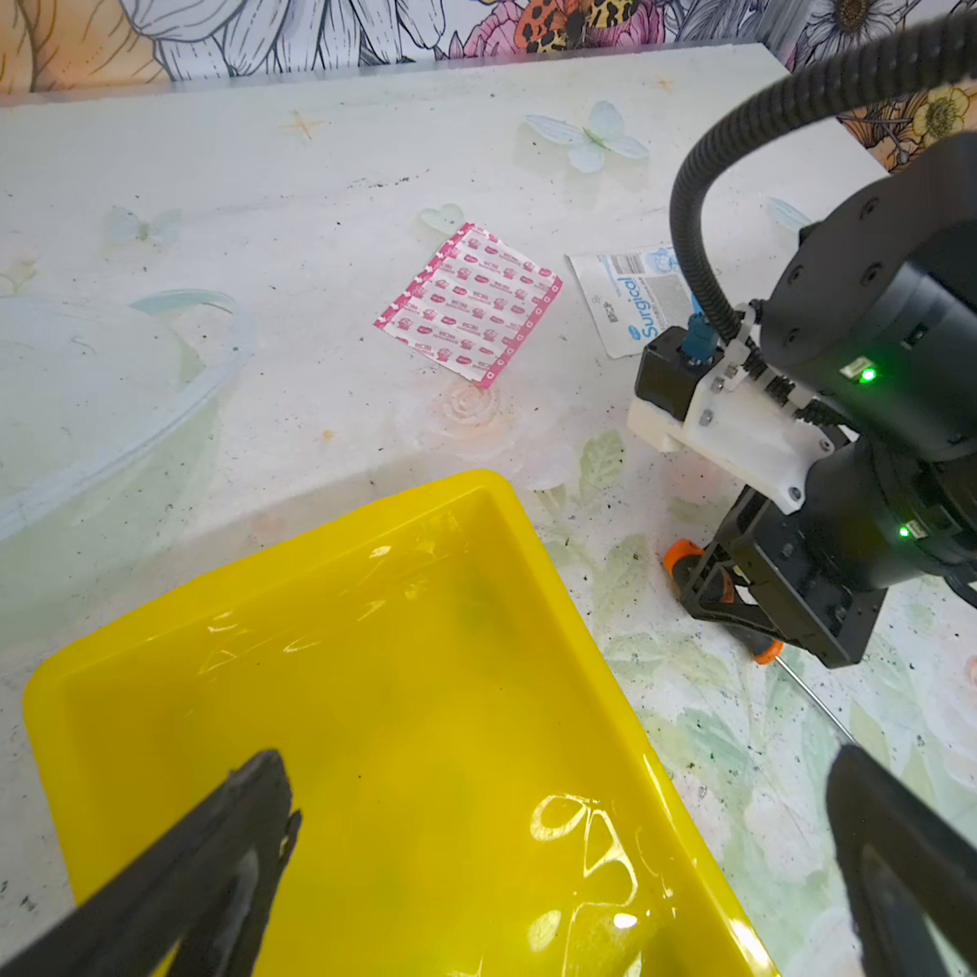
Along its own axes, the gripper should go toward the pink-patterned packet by 2.4 in left and 0.5 in up.
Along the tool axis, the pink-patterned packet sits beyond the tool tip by 13.0 in.
